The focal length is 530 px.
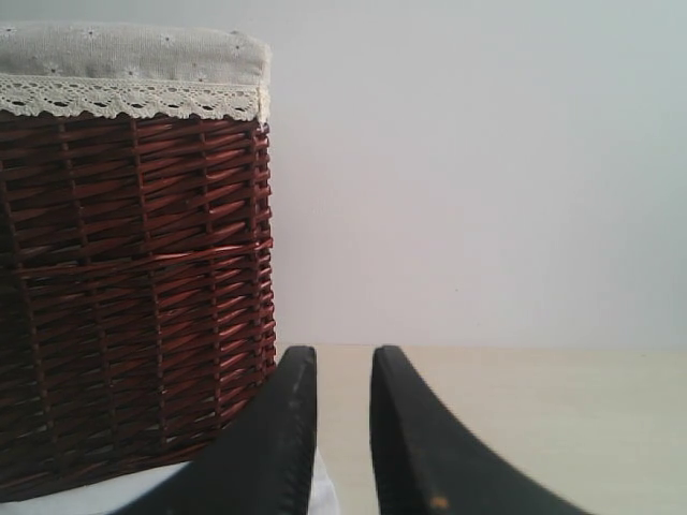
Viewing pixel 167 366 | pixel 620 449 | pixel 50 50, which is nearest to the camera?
pixel 50 50

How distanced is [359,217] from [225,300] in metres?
0.260

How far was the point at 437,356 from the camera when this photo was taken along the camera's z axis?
0.635m

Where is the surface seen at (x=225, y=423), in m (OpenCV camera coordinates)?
(-0.087, 0.143, 0.401)

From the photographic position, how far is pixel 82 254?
0.327m

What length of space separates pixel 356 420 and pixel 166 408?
20.4 centimetres

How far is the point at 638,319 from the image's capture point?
63.3 centimetres

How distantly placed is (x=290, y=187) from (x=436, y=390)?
27.2cm

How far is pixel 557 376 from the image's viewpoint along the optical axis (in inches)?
23.21

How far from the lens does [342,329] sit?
2.152 ft

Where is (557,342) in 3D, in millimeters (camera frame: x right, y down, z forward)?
(263, 132, 649)

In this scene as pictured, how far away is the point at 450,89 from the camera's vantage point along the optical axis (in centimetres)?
55.3

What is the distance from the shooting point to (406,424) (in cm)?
8.3

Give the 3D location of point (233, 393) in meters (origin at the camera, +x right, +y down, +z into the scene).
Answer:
(-0.081, 0.119, 0.398)

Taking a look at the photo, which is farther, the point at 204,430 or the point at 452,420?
the point at 204,430

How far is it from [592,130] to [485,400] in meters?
0.303

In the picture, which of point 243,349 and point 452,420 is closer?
point 452,420

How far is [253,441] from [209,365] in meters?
0.321

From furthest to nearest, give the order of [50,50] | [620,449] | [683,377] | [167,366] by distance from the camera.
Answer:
[683,377] → [620,449] → [167,366] → [50,50]

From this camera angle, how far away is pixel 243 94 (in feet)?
1.111

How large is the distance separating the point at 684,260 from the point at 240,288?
1.678ft

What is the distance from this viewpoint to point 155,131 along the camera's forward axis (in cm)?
32.1

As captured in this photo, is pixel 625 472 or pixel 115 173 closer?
pixel 115 173
